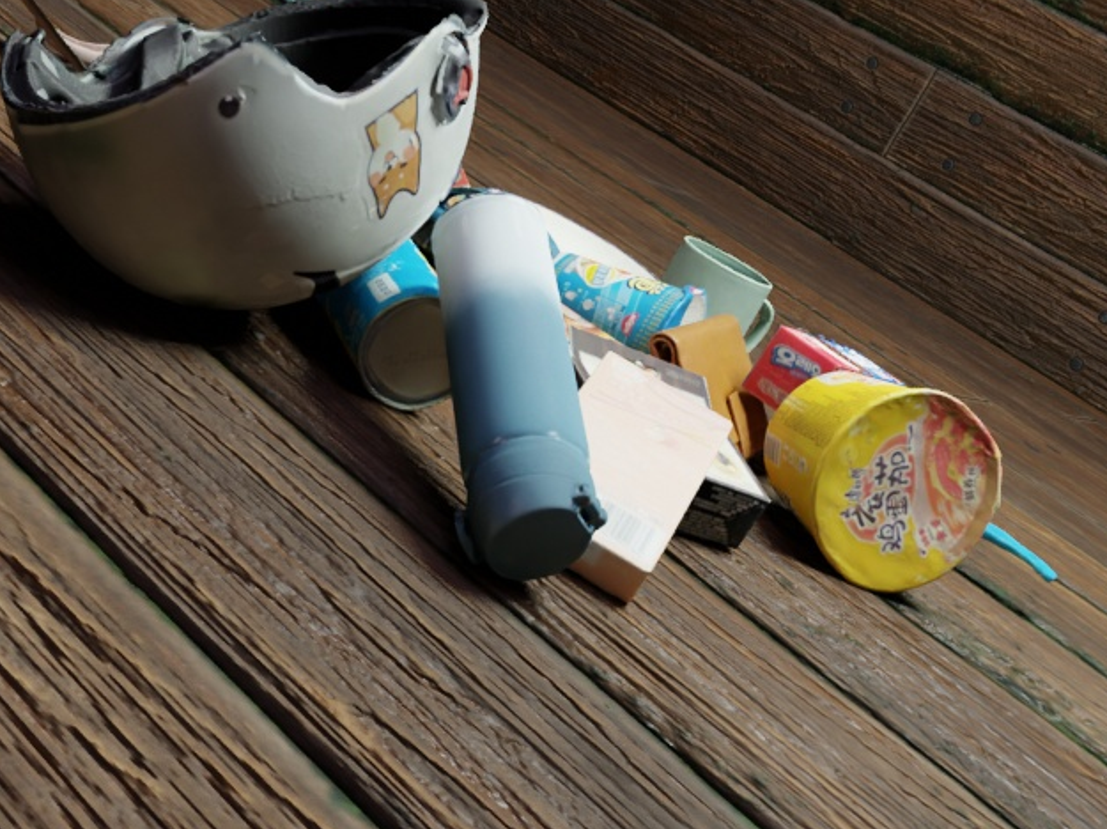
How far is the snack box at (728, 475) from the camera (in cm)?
99.2
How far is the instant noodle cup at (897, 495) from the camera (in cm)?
109.7
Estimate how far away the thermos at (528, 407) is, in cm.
81.1
